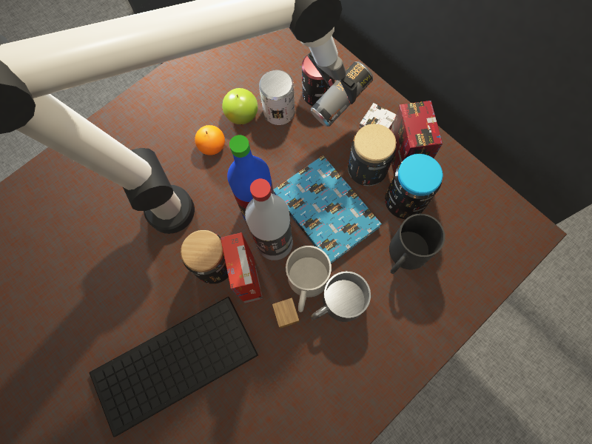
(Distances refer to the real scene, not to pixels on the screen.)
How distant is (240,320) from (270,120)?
45.2cm

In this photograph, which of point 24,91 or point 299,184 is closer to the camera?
point 24,91

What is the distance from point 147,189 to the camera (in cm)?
75.2

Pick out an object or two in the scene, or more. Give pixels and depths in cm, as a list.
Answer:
- jar [371, 154]: 85.7 cm
- can [277, 97]: 92.1 cm
- book [327, 209]: 93.2 cm
- box [241, 268]: 74.0 cm

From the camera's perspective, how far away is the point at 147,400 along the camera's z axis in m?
0.832

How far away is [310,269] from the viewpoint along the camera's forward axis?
91.2cm

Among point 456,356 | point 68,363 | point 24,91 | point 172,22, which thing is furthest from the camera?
point 456,356

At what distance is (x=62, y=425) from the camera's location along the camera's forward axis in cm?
83.5

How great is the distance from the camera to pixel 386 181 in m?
0.974

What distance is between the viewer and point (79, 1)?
2.245 meters

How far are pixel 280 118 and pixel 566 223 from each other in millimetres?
1427

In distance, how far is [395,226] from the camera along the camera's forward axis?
0.941 metres

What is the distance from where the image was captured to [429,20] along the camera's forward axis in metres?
1.032

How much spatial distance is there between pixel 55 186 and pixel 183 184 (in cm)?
28.7

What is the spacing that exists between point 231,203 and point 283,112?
0.231 m

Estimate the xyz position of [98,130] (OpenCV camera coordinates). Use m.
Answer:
(-0.283, -0.131, 0.633)

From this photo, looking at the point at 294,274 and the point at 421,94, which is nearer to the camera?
the point at 294,274

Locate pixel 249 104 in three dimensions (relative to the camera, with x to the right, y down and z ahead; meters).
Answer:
(-0.102, -0.258, 0.970)
